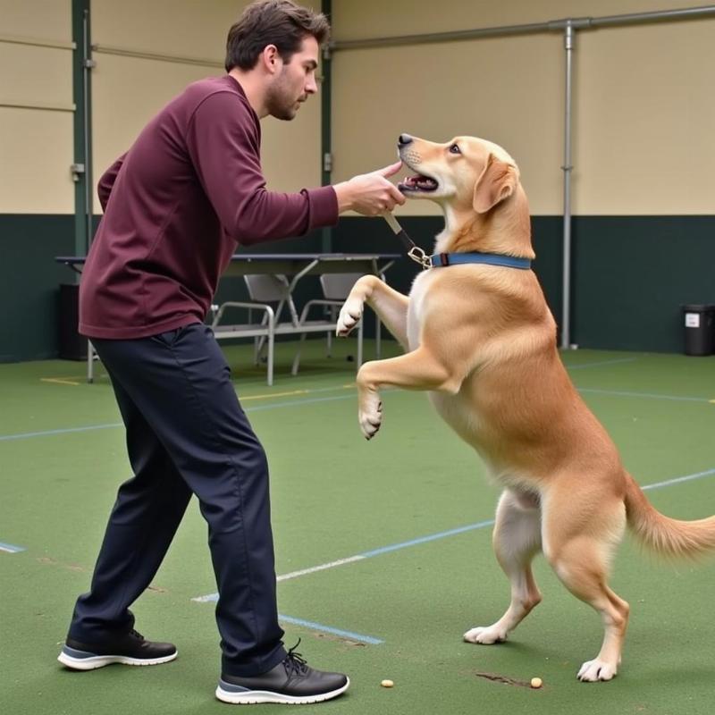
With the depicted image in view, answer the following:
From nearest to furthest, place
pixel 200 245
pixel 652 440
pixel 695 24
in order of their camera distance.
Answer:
pixel 200 245 < pixel 652 440 < pixel 695 24

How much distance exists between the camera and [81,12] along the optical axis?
1220 cm

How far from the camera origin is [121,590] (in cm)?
346

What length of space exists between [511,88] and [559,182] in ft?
4.05

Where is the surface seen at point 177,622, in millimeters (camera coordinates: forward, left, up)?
(3879, 586, -863)

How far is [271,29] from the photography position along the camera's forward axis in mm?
3139

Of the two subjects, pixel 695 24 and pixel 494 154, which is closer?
pixel 494 154

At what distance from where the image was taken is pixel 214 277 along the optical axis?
130 inches

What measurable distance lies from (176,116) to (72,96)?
9.68 m

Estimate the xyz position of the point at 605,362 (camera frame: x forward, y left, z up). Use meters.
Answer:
(11.90, -2.48, -0.05)

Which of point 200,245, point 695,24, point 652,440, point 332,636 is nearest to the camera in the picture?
point 200,245

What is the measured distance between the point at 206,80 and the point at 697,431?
211 inches

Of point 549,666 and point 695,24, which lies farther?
point 695,24

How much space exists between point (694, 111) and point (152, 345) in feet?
33.9

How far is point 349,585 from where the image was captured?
169 inches

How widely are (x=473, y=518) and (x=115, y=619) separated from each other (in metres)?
2.23

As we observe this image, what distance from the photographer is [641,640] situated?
3736 millimetres

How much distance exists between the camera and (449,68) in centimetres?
1401

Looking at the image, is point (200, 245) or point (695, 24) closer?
point (200, 245)

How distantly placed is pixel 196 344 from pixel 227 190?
1.47 feet

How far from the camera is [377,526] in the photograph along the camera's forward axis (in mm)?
5156

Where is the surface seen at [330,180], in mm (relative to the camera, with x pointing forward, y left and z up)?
(15055, 344, 2230)

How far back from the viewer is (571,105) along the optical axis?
13086mm
